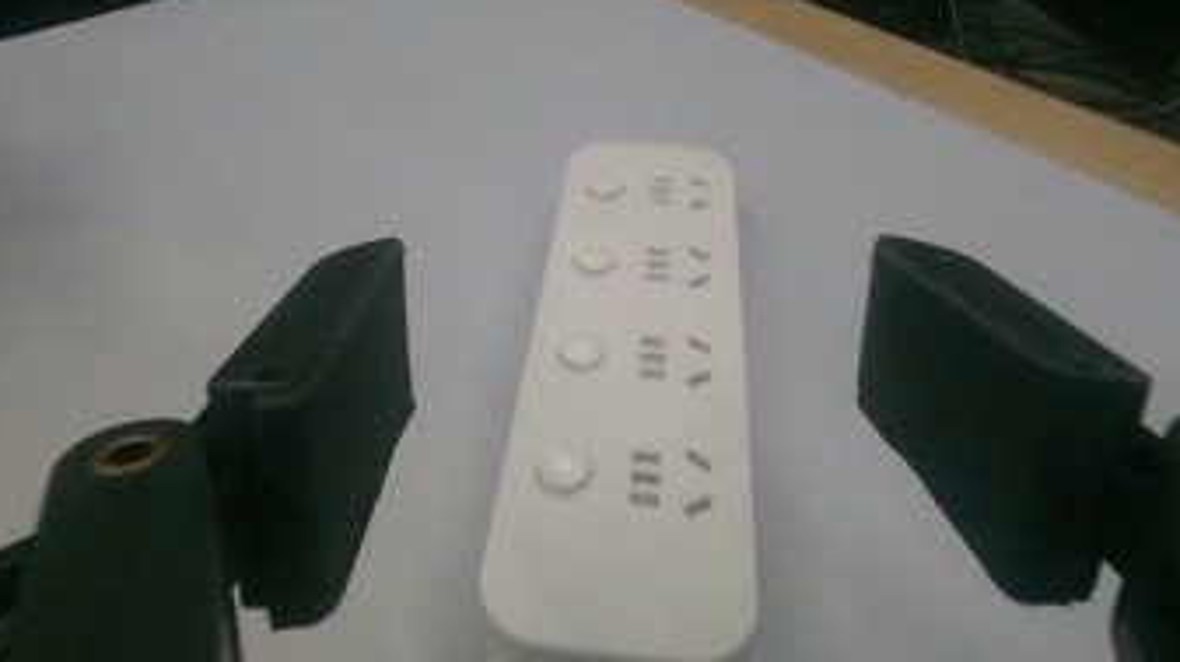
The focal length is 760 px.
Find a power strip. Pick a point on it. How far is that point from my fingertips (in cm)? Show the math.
Where the fingertips would meet: at (615, 285), depth ≈ 11.2 cm
Power strip: at (621, 565), depth ≈ 18.4 cm
Ahead = object depth - fingertip depth = 18.4 - 11.2 = 7.2 cm
Right of the fingertips ≈ 0.7 cm
Down from the fingertips ≈ 7.2 cm
Straight-line distance = √(ahead² + right² + down²) = √(7.2² + 0.7² + 7.2²) = 10.2 cm
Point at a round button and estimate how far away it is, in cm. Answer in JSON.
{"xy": [579, 352], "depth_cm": 23.5}
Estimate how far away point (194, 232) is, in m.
0.33
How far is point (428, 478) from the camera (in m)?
0.24
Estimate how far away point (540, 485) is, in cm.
20.2
